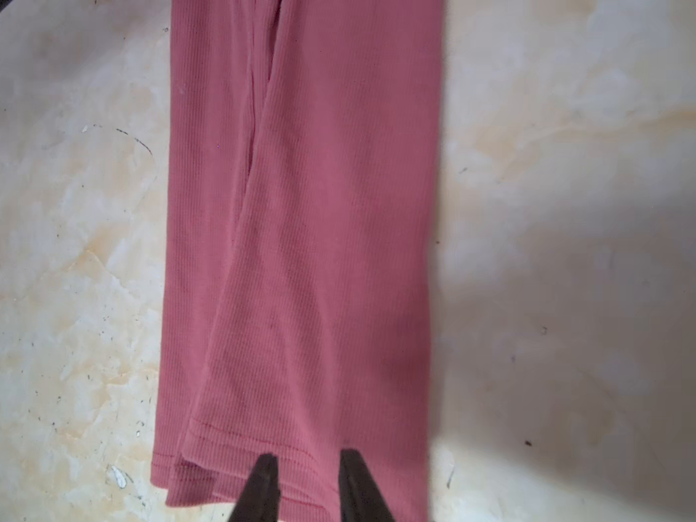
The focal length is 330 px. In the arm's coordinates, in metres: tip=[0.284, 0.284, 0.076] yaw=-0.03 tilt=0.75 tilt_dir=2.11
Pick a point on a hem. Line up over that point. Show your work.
Hem: at (243, 452)
Going straight down, the gripper lands at: (362, 436)
Gap right in the picture ≈ -0.058 m
Gap up in the picture ≈ -0.012 m
Picture right, in the arm's axes = (cos(yaw), sin(yaw)) = (cos(-0.03), sin(-0.03)) = (1.000, -0.030)
Picture up, in the arm's axes = (-sin(yaw), cos(yaw)) = (0.030, 1.000)
Move = gap right × picture right + gap up × picture up = -0.058 × (1.000, -0.030) + (-0.012) × (0.030, 1.000) = (-0.058, -0.010) m
New position = tip + move = (0.284, 0.284) + (-0.058, -0.010) = (0.226, 0.274) m
Length of the move = √((-0.058)² + (-0.010)²) = 0.059 m
Lined up before the move (within 0.02 m)? 0.059 ≥ 0.02, so no
